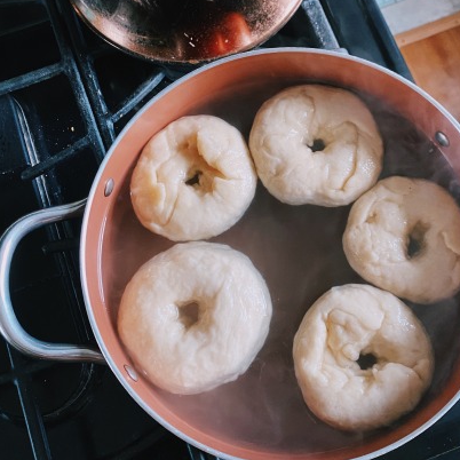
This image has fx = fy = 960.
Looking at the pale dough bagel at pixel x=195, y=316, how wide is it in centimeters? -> 10.5 cm
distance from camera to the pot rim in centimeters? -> 67.4 cm
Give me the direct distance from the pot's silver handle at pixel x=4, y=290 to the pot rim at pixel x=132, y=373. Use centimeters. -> 10.9 cm
